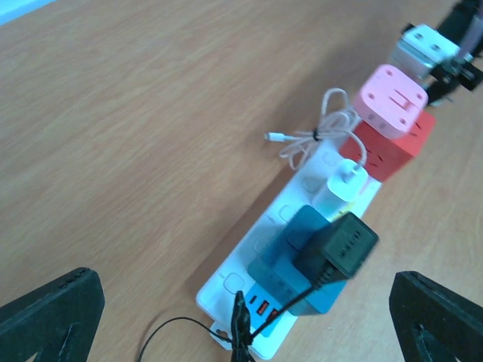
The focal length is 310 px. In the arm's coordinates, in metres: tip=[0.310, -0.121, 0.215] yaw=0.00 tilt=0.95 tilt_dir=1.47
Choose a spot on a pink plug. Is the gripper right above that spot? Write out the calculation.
Pink plug: pixel (389, 101)
Going straight down, the gripper lands at: (217, 323)
Gap right in the image ≈ 0.142 m
Gap up in the image ≈ 0.179 m
Image right, in the arm's axes = (cos(yaw), sin(yaw)) = (cos(0.00), sin(0.00)) = (1.000, 0.000)
Image up, in the arm's axes = (-sin(yaw), cos(yaw)) = (0.000, 1.000)
Move = gap right · image right + gap up · image up = 0.142 · (1.000, 0.000) + 0.179 · (0.000, 1.000) = (0.142, 0.179) m
Target = tip + move = (0.310, -0.121) + (0.142, 0.179) = (0.452, 0.058) m
Distance to move = √(0.142² + 0.179²) = 0.228 m
Lined up (within 0.02 m)? 0.228 ≥ 0.02, so no
